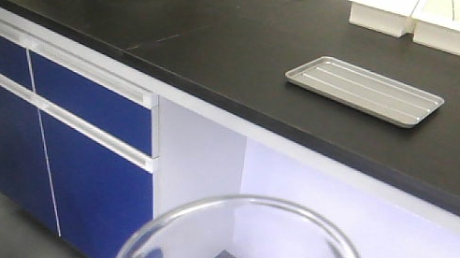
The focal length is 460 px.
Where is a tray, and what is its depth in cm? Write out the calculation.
Position in the image: (403, 105)
Opposite edges: (298, 66), (428, 114)
Span in the image = √((428 − 298)² + (114 − 66)²) = 139 px
Actual span ≈ 23.5 cm
Depth = focal length × actual span / span in the image = 460 × 23.5 / 139 = 77.8 cm
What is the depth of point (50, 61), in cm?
102.8
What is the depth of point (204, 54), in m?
0.858
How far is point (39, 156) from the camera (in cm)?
126.6
